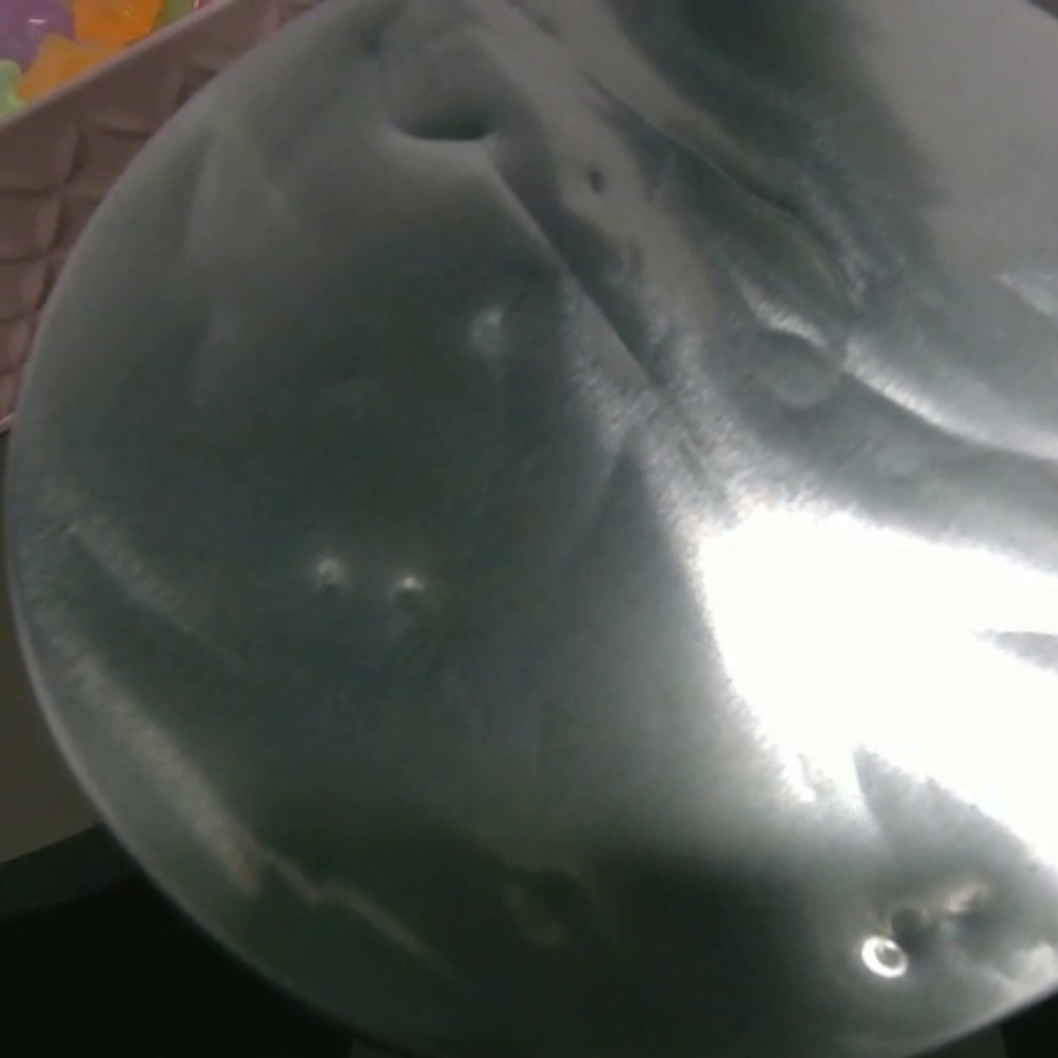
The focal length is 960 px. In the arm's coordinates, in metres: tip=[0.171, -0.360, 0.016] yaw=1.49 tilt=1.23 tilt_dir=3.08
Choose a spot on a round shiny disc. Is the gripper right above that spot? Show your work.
Round shiny disc: at (669, 495)
Spot straight below the gripper: (675, 712)
Gap right in the picture ~ 0.004 m
Gap up in the picture ~ -0.010 m, ignoring height (the point only appears above the landing spot because of the viewpoint)
Picture right, in the arm's axes = (cos(yaw), sin(yaw)) = (cos(1.49), sin(1.49)) = (0.081, 0.997)
Picture up, in the arm's axes = (-sin(yaw), cos(yaw)) = (-0.997, 0.081)
Move = gap right * picture right + gap up * picture up = 0.004 * (0.081, 0.997) + (-0.010) * (-0.997, 0.081) = (0.010, 0.003) m
Goal = tip + move = (0.171, -0.360) + (0.010, 0.003) = (0.181, -0.357) m
Distance to move = sqrt(0.010**2 + 0.003**2) = 0.010 m
Lined up (within 0.02 m)? 0.010 < 0.02, so yes
